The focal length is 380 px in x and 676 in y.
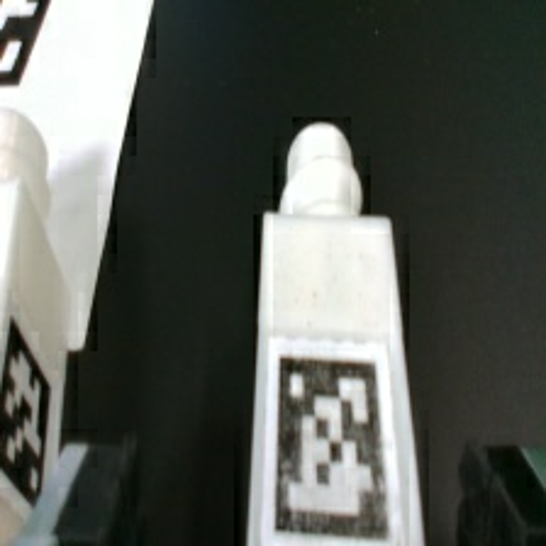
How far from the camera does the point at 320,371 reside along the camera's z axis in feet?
0.241

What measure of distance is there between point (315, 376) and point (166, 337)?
5.7 centimetres

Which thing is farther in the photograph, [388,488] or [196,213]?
[196,213]

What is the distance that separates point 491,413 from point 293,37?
111 millimetres

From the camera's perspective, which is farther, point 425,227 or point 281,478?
point 425,227

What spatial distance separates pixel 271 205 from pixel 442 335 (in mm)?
59

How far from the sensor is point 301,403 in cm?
7.1

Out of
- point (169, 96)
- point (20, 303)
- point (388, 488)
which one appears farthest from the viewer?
point (169, 96)

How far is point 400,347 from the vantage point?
0.248 ft

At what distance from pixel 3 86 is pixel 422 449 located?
6.63 inches

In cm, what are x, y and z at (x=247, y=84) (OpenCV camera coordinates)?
(-1.2, -4.2, 15.4)

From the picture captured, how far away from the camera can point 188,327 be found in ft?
0.376

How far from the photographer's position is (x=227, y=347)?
11.2 centimetres

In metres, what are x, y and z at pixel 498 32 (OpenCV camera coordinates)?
(0.095, -0.057, 0.165)

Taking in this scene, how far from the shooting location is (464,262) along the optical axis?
0.123m

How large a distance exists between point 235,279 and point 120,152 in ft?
0.178

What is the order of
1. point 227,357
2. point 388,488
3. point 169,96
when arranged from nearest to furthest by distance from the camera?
point 388,488 < point 227,357 < point 169,96

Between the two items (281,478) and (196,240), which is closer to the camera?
(281,478)

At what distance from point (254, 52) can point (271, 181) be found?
43 millimetres

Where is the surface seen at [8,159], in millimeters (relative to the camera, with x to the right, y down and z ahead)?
(-73, -17, 105)

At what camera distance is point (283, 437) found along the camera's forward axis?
69 millimetres

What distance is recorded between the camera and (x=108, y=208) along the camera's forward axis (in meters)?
0.131

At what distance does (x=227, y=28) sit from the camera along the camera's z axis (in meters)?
0.168
